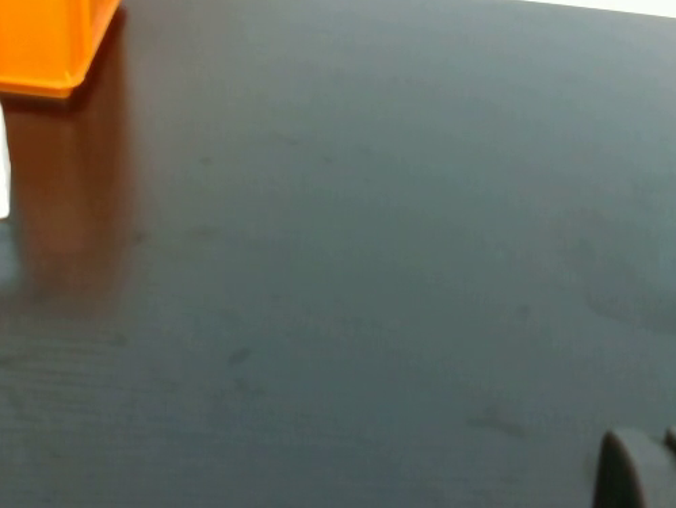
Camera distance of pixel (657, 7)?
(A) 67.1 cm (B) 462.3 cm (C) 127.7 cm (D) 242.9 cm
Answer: A
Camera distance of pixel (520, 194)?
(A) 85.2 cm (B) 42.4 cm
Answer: B
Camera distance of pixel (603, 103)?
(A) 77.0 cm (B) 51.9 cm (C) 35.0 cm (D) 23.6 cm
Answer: B
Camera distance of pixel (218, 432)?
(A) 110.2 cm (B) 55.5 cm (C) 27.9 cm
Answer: C
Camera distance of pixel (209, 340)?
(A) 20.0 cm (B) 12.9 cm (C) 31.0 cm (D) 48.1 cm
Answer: C
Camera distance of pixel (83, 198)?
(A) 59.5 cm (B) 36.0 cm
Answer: B
